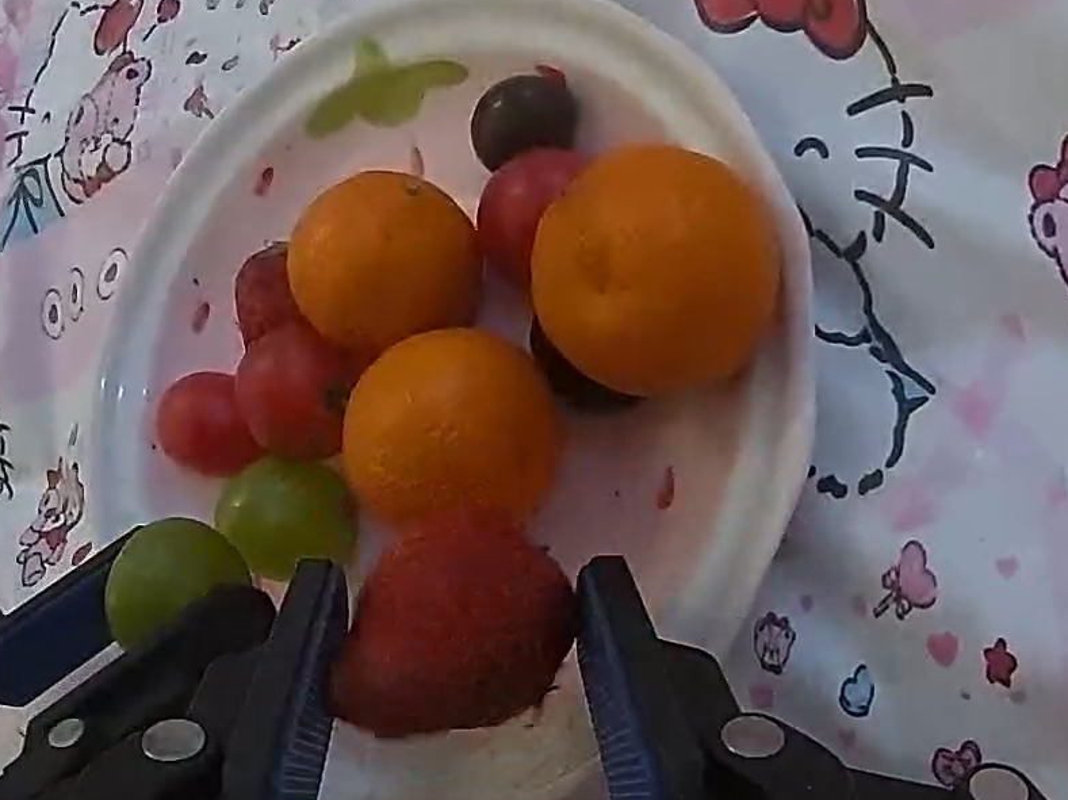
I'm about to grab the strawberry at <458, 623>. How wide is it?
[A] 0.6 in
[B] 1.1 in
B
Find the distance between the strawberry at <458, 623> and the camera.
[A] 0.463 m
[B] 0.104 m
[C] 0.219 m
B
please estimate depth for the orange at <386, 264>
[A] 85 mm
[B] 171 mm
B
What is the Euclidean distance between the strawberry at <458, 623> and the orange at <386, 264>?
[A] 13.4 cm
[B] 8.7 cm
B
